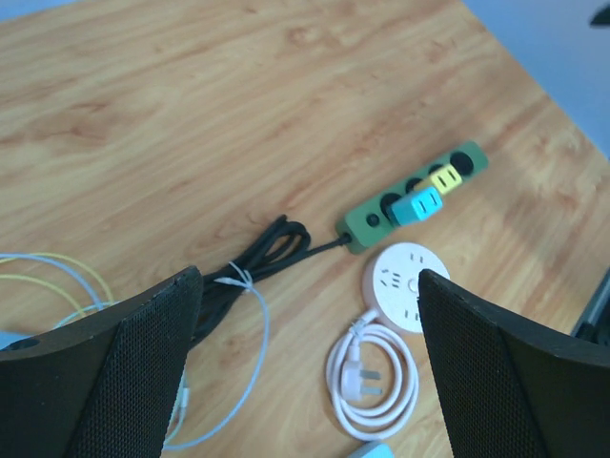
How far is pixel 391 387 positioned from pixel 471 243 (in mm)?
219

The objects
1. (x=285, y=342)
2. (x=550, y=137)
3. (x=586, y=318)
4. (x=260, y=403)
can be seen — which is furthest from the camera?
(x=550, y=137)

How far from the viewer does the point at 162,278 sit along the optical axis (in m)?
0.357

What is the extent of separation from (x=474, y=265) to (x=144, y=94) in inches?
17.69

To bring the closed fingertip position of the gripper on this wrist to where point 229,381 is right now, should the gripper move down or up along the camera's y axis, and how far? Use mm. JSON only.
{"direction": "down", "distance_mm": 118}

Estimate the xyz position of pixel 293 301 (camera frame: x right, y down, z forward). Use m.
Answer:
(-0.019, 0.072, 0.389)

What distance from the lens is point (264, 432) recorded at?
33.8cm

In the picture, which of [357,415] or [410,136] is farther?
[410,136]

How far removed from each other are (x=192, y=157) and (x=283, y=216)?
125 mm

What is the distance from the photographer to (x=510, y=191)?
54.6cm

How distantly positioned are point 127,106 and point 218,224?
0.168 meters

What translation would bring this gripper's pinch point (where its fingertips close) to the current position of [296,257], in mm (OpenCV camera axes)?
(-14, 6, 238)

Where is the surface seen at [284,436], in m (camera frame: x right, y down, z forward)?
(-0.025, 0.189, 0.342)

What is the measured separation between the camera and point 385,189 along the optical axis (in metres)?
0.475

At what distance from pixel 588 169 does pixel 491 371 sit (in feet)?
2.284

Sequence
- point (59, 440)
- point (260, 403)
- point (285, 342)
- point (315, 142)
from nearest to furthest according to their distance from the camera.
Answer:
1. point (59, 440)
2. point (260, 403)
3. point (285, 342)
4. point (315, 142)

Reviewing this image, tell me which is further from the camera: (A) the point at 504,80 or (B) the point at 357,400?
(A) the point at 504,80

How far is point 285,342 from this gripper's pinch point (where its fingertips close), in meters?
0.242

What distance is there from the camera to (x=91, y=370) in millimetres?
77

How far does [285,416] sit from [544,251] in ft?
1.390

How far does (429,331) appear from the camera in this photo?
13.5 cm

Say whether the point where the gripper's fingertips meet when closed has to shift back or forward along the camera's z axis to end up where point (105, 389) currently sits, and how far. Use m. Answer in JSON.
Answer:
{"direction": "back", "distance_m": 0.067}

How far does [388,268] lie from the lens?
15.90 inches

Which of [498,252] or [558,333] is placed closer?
[558,333]

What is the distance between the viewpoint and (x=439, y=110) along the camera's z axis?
0.558 meters

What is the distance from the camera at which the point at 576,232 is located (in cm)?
55.8

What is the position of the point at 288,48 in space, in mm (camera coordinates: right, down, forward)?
(-32, -252, 508)
